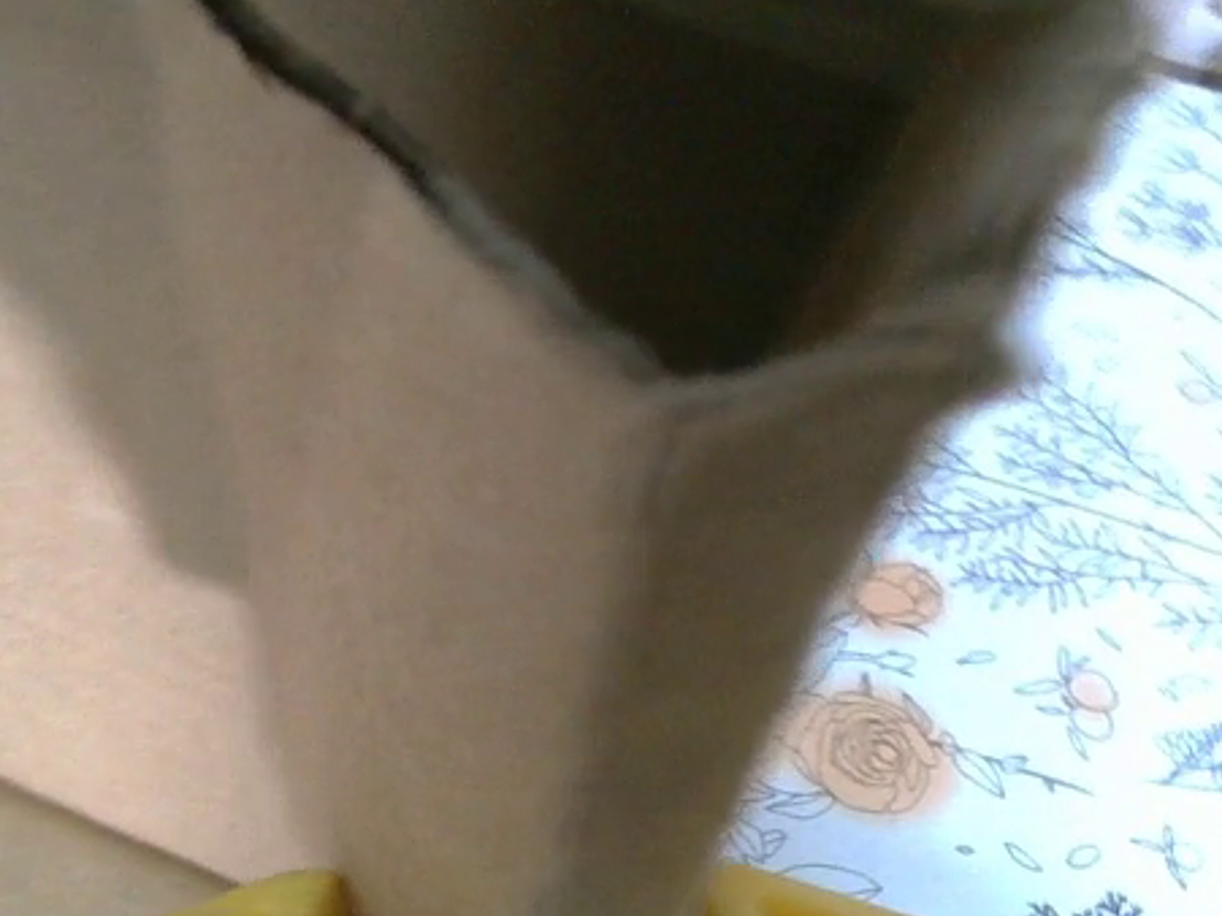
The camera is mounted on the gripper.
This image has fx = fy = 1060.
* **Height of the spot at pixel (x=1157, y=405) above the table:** 0.0 centimetres
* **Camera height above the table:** 21.6 centimetres
